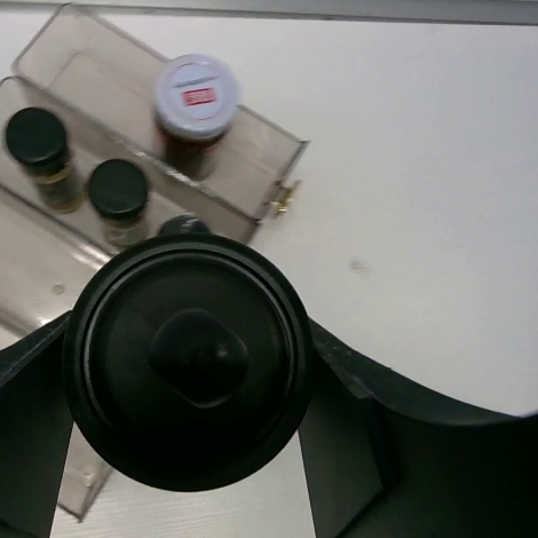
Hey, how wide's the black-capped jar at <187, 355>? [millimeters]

58 mm.

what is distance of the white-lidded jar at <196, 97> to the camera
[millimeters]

312 mm.

